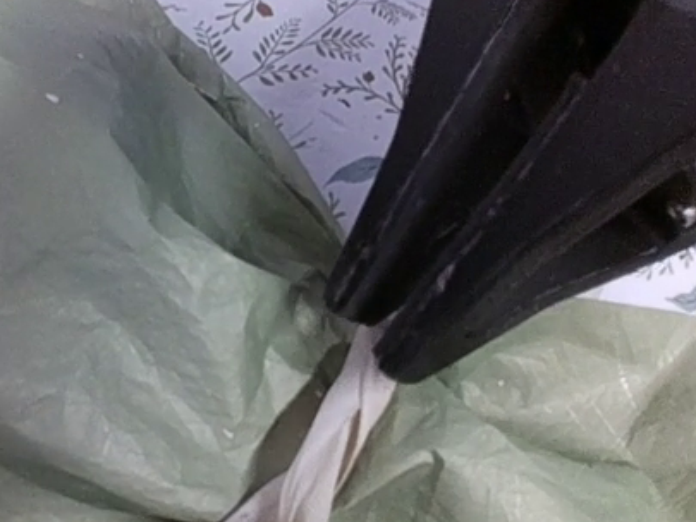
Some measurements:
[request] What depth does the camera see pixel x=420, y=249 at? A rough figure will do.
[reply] 10 centimeters.
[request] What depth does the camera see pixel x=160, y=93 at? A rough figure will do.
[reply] 16 centimeters.
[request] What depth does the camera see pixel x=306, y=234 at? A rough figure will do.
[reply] 16 centimeters.
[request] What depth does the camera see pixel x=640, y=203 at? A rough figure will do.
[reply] 11 centimeters.
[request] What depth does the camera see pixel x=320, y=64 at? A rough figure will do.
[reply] 24 centimeters.
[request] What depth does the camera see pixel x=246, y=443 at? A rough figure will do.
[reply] 11 centimeters.
